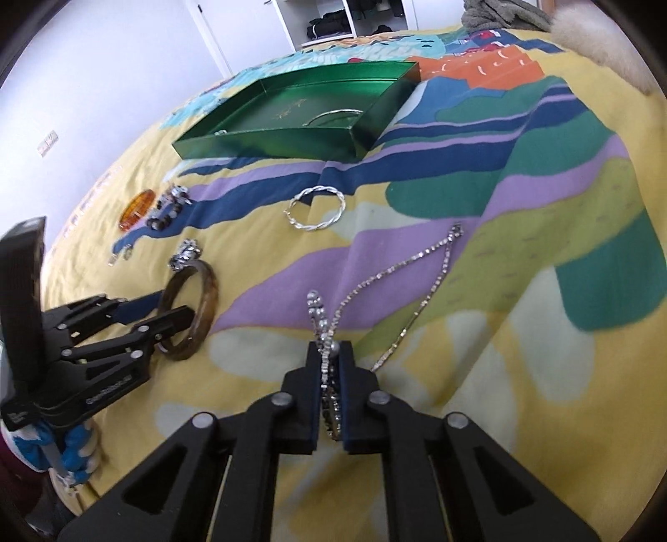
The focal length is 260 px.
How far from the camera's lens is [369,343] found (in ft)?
0.36

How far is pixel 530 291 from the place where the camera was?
7.7 cm

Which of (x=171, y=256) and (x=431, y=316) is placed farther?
(x=171, y=256)

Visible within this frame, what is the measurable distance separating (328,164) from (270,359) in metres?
0.16

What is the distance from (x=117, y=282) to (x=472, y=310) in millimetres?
327

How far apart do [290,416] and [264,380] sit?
0.05 metres

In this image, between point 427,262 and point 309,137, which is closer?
point 427,262

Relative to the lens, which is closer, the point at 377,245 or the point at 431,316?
the point at 431,316

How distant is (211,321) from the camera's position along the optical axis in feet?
0.48

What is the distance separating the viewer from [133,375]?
4.20 inches

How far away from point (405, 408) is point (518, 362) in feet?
0.15

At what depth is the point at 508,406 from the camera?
2.59 inches

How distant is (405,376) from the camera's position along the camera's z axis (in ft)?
0.31

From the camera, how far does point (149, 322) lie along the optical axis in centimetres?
14.4

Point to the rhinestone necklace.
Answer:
(400,266)

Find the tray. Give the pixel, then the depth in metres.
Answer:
[334, 116], 0.240 metres

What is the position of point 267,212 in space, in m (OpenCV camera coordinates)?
(-0.048, -0.052, 0.185)

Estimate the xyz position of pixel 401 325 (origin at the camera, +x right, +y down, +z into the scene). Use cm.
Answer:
(3.2, 2.0, 11.0)

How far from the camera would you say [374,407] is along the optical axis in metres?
0.07
